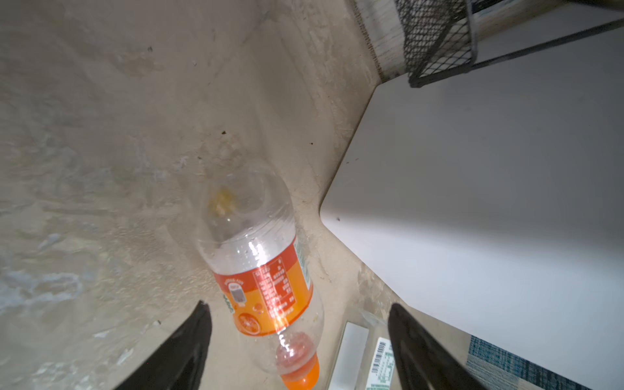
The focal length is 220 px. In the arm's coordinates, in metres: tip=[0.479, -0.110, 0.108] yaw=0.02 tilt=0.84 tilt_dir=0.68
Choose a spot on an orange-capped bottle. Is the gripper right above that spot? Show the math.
Orange-capped bottle: pixel (260, 270)
Where the gripper would land: (259, 290)
Error right in the picture ≈ 0.000 m
Error up in the picture ≈ 0.011 m
Picture right, in the arm's axes = (cos(yaw), sin(yaw)) = (cos(0.02), sin(0.02)) = (1.000, 0.020)
Picture up, in the arm's axes = (-sin(yaw), cos(yaw)) = (-0.020, 1.000)
Move = error right × picture right + error up × picture up = 0.000 × (1.000, 0.020) + 0.011 × (-0.020, 1.000) = (0.000, 0.011) m
Target = tip + move = (0.479, -0.110) + (0.000, 0.011) = (0.479, -0.099) m
Distance to move = √(0.000² + 0.011²) = 0.011 m
Lined up (within 0.02 m)? 0.011 < 0.02, so yes
